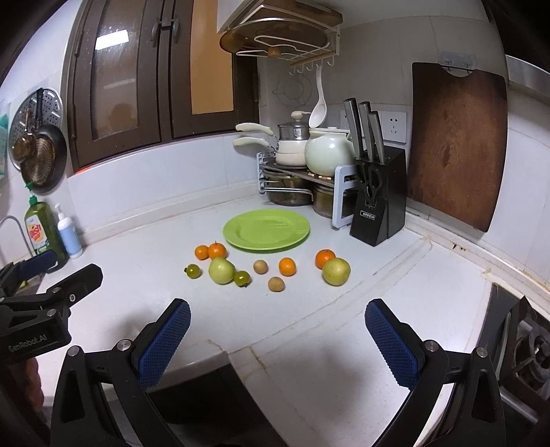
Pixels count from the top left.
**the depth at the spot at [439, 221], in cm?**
From the lens, the spot at [439, 221] is about 46.0 cm away.

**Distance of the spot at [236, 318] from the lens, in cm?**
The camera is separated from the spot at [236, 318] by 30.7 cm.

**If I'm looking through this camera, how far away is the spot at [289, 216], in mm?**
Measured from the camera, the spot at [289, 216] is 595 mm away.

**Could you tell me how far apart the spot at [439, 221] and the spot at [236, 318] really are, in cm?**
The spot at [439, 221] and the spot at [236, 318] are 55.7 cm apart.

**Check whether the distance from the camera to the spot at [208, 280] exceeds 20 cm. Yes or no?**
yes

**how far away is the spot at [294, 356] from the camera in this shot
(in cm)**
From the lens, the spot at [294, 356] is about 24.6 cm away.

